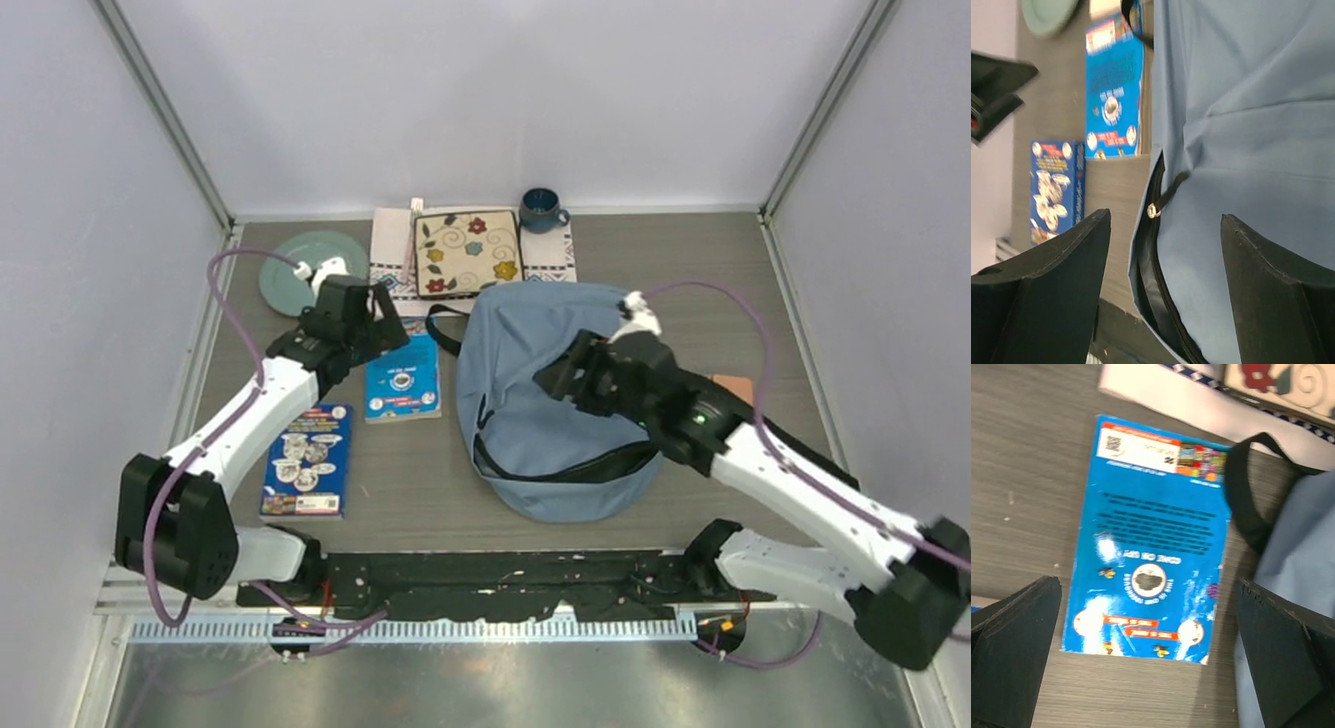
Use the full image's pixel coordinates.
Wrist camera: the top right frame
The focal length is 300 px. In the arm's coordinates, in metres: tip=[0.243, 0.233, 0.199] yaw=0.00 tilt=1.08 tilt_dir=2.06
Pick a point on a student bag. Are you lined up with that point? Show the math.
Student bag: pixel (1290, 114)
Going straight down, the gripper lands at: (1278, 205)
Offset right in the image ≈ 0.018 m
Offset up in the image ≈ 0.074 m
Image right, in the arm's axes = (cos(yaw), sin(yaw)) = (cos(0.00), sin(0.00)) = (1.000, 0.000)
Image up, in the arm's axes = (-sin(yaw), cos(yaw)) = (0.000, 1.000)
Move = offset right × image right + offset up × image up = 0.018 × (1.000, 0.000) + 0.074 × (0.000, 1.000) = (0.018, 0.074) m
Target = tip + move = (0.243, 0.233) + (0.018, 0.074) = (0.261, 0.307) m
Length of the move = √(0.018² + 0.074²) = 0.076 m
Lined up (within 0.02 m)? 0.076 ≥ 0.02, so no
